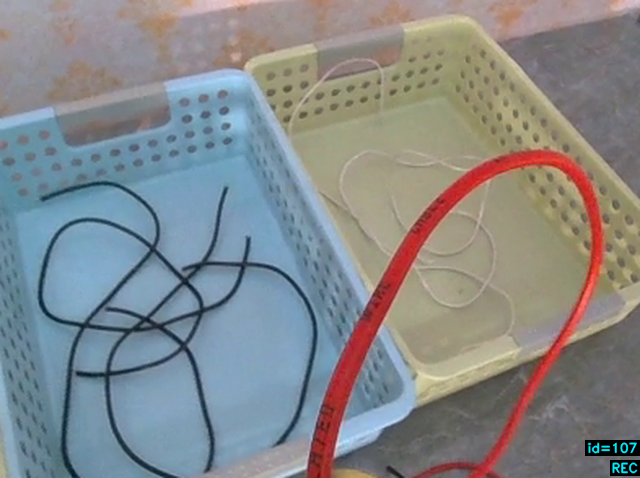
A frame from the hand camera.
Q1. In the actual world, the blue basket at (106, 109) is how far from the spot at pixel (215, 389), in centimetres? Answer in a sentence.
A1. I'd say 21.5 cm.

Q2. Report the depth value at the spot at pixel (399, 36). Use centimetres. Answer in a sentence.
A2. The camera is 54.2 cm from the spot at pixel (399, 36).

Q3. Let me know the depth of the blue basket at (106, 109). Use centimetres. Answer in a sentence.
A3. It's roughly 46.4 cm from the lens.

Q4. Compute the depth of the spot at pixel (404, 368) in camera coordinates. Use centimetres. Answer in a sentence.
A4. It's about 35.1 cm away.

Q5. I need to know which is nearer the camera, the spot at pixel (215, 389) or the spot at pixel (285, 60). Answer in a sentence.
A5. The spot at pixel (215, 389) is in front.

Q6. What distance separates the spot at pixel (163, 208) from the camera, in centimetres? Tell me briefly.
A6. About 50.7 cm.

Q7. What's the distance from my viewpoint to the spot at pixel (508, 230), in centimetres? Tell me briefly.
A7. 52.0 cm from the camera.

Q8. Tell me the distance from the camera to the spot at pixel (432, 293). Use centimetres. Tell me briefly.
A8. About 47.5 cm.

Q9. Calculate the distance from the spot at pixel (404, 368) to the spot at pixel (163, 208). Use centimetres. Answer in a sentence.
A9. My estimate is 25.0 cm.

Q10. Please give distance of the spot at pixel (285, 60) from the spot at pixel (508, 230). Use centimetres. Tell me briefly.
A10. roughly 22.4 cm

